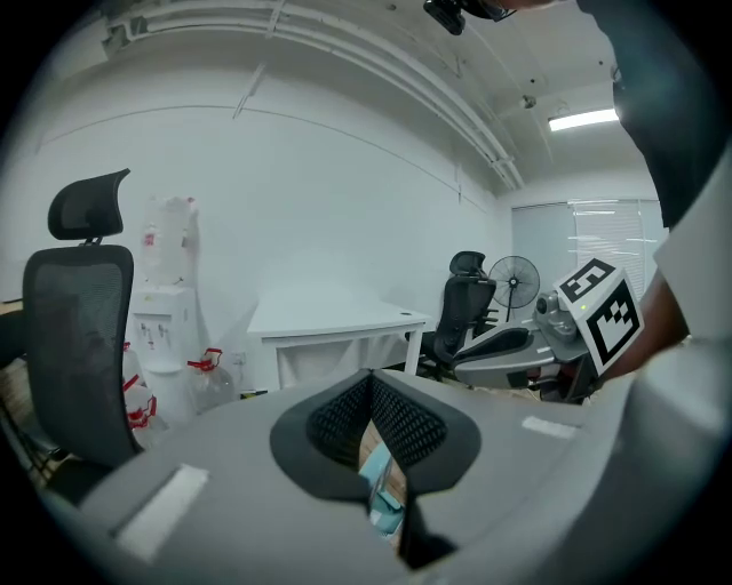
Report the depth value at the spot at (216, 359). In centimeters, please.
69.3cm
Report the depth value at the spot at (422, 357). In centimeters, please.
161.1cm
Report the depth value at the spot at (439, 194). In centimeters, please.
165.7cm
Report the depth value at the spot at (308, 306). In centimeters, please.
92.7cm
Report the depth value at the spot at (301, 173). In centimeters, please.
100.1cm
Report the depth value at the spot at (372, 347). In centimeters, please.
139.0cm
